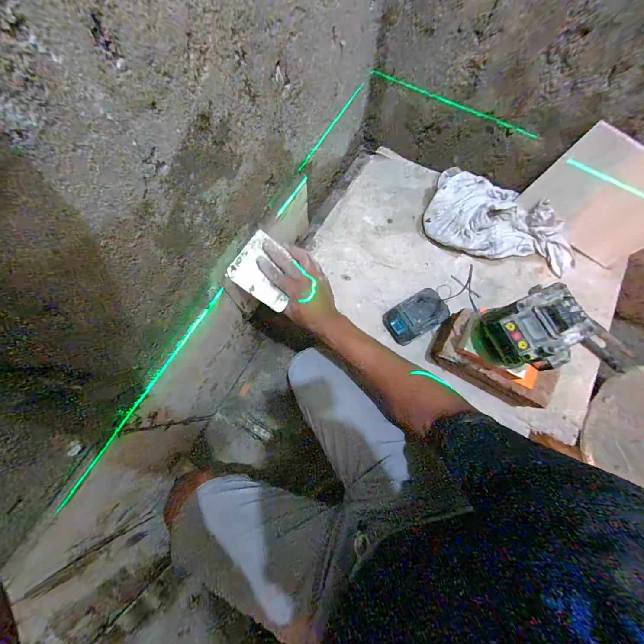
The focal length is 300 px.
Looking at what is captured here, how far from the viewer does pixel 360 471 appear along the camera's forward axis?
51.1 centimetres

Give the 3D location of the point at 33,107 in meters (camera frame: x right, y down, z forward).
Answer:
(-0.176, -0.131, 0.180)

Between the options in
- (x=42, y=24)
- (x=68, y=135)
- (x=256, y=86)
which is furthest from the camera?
(x=256, y=86)

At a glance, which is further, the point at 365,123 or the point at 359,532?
the point at 365,123

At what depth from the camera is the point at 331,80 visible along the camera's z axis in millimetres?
479

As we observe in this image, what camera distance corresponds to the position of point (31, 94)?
17.7 centimetres

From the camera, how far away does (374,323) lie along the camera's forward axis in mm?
601

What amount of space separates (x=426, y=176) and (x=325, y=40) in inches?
15.40

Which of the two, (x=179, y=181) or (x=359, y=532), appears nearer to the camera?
(x=179, y=181)

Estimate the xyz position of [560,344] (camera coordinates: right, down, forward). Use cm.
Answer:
(28.5, 2.7, 35.3)

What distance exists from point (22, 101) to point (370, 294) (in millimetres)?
531

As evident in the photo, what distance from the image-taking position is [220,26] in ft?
0.860

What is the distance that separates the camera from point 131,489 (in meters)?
0.589

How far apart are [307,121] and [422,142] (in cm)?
33.6

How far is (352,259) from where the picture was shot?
2.117 ft

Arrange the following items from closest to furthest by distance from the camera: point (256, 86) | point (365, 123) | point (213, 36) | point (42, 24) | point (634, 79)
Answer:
1. point (42, 24)
2. point (213, 36)
3. point (256, 86)
4. point (634, 79)
5. point (365, 123)

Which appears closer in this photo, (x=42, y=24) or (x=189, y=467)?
(x=42, y=24)

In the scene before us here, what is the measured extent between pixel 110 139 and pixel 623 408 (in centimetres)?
92.1

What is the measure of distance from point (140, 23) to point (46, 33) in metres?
0.066

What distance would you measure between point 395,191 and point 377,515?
66.3 centimetres

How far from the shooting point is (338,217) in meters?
0.676

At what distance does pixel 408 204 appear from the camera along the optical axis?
68.6cm

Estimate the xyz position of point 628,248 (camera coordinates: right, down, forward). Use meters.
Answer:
(0.629, -0.151, 0.608)
